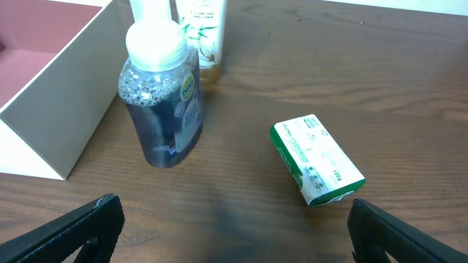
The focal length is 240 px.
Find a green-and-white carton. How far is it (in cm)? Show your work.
Location: (329, 177)
Edge pixels: (295, 119), (340, 199)
Size in pixels = sqrt((340 - 295)^2 + (199 - 119)^2) = 92 px
True size ≈ 9.0 cm
Distance from the camera = focal length * true size / size in pixels = 240 * 9.0 / 92 = 23.5 cm
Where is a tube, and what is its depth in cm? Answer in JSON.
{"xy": [202, 13], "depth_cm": 25.1}
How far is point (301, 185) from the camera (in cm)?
22.0
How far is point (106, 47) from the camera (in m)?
0.26
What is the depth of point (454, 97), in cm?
34.4
